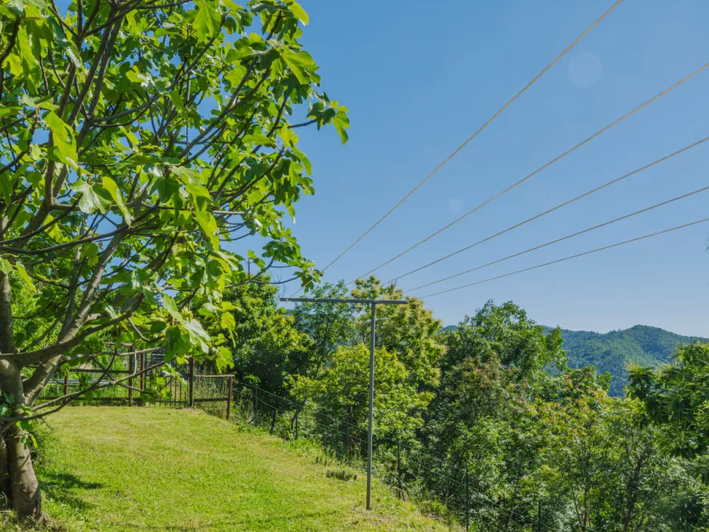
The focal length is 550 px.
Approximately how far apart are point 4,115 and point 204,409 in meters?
19.1

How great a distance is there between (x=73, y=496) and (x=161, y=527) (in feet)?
4.82

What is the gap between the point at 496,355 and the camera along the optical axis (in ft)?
118

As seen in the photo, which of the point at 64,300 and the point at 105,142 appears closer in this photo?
the point at 105,142

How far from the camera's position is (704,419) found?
9544mm

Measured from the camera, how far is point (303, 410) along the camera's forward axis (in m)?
23.9

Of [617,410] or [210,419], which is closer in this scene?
[617,410]

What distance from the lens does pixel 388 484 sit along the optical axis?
1680 centimetres

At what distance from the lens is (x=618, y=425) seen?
13726 millimetres

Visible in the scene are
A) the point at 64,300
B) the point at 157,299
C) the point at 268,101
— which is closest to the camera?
the point at 157,299

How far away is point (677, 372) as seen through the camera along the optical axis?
35.4 feet

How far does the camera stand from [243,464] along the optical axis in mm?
12376

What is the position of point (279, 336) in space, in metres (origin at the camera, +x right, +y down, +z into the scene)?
(-3.79, 3.31, 27.31)

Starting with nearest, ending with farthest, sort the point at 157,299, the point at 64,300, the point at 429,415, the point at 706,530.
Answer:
the point at 157,299, the point at 64,300, the point at 706,530, the point at 429,415

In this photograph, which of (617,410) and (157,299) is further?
(617,410)

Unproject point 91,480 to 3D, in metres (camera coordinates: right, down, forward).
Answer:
(-4.46, 3.55, 9.36)

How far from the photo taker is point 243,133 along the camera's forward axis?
16.1 feet

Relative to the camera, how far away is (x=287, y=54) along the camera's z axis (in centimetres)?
329

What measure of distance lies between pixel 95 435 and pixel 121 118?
11.5m

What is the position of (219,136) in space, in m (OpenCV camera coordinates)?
(-1.23, -1.17, 4.75)

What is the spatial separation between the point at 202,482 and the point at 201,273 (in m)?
8.46

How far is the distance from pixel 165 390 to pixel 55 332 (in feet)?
8.45

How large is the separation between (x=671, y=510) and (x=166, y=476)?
344 inches
